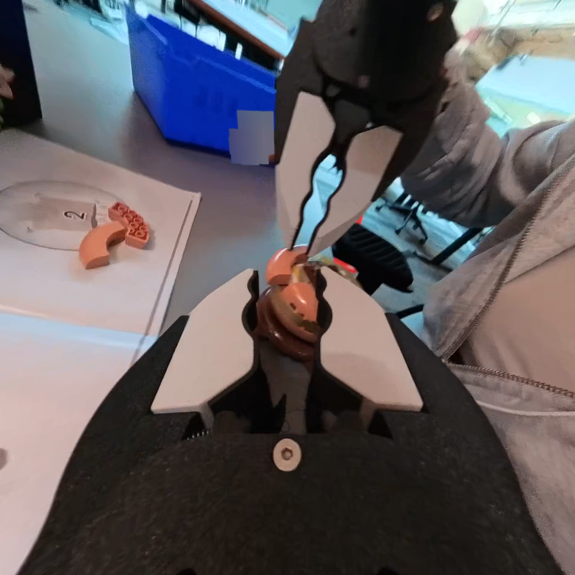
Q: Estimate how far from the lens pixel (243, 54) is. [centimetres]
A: Estimated at 169.1 cm.
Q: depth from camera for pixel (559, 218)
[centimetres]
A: I'd say 19.1 cm.
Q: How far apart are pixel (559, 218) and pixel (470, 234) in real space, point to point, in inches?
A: My estimate is 102.5 in.
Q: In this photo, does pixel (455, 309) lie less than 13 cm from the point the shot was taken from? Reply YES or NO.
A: NO
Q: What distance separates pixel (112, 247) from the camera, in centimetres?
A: Looks like 19.7 cm.
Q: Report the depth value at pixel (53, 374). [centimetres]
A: That's 12.5 cm.
